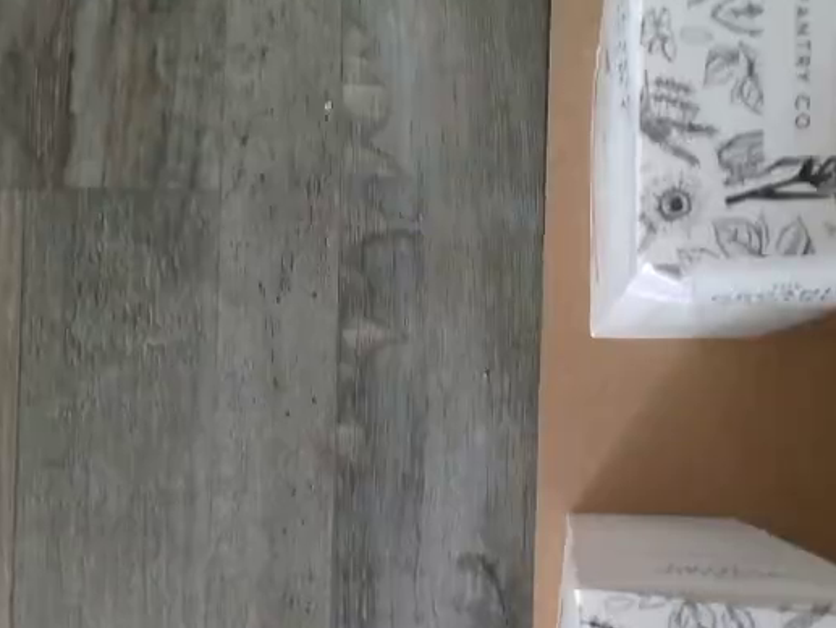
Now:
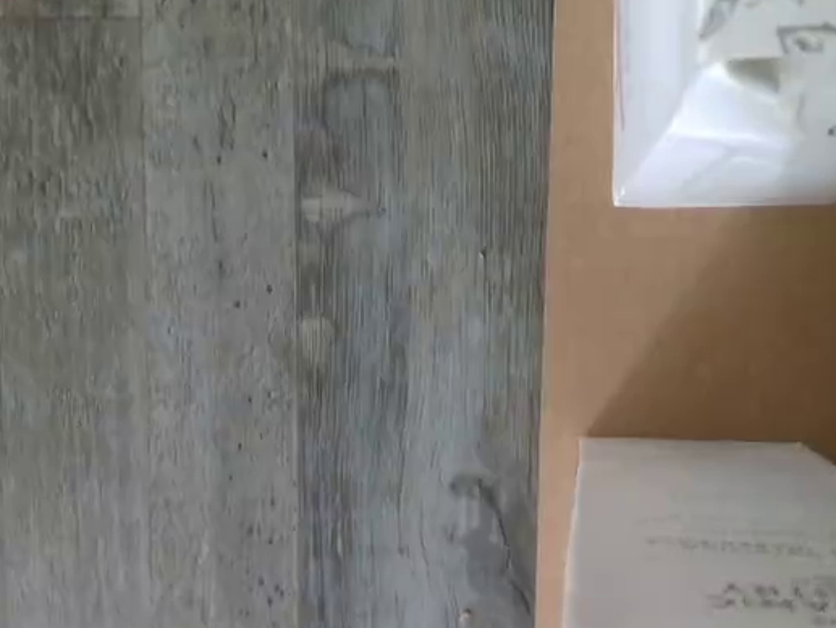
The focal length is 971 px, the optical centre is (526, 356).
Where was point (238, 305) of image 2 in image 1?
[288, 413]
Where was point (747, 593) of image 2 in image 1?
[680, 568]
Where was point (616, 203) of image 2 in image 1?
[593, 334]
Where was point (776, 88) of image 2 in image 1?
[679, 278]
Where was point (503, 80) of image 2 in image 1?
[503, 238]
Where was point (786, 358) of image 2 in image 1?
[723, 452]
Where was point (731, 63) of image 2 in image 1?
[655, 265]
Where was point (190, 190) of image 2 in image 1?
[253, 322]
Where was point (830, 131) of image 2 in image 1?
[713, 298]
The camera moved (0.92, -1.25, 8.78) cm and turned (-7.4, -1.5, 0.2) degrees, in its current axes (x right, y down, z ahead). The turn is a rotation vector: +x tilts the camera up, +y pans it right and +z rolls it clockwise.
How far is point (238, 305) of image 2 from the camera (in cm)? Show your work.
In image 1: (288, 413)
Lens distortion: small
With the camera's turn undone = (288, 413) rotated by (7.4, 1.5, -0.2) degrees = (315, 288)
Shift in x = 315 - 238 = 77 px
Pixels from centre = 315 - 526 = -211 px
Depth = (focal length * move right - pixels from centre * move ahead) / shift = (971 * 0.92 - (-211) * 8.78) / 77 = (893.32 - (-1852.58)) / 77 = 2745.9 / 77 = 35.7 cm
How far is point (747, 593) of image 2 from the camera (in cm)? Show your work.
In image 1: (680, 568)
Lens distortion: small
With the camera's turn undone = (680, 568) rotated by (7.4, 1.5, -0.2) degrees = (703, 440)
Shift in y = 440 - 593 = -153 px
Pixels from centre = 440 - 356 = 84 px
Depth = (focal length * move down - pixels from centre * move ahead) / shift = (971 * (-1.25) - 84 * 8.78) / (-153) = (-1213.75 - 737.52) / (-153) = -1951.27 / (-153) = 12.8 cm
